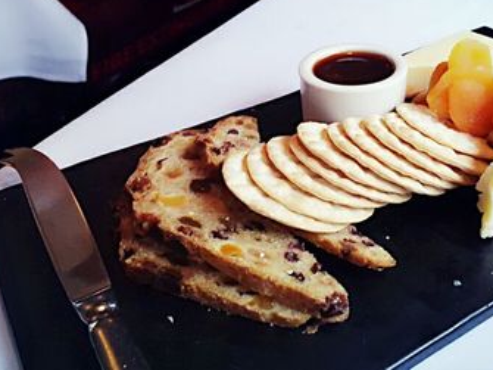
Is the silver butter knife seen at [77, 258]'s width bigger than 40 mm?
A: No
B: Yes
A
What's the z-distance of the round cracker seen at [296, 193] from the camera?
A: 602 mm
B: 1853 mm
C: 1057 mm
A
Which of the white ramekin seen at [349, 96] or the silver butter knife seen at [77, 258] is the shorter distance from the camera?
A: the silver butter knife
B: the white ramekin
A
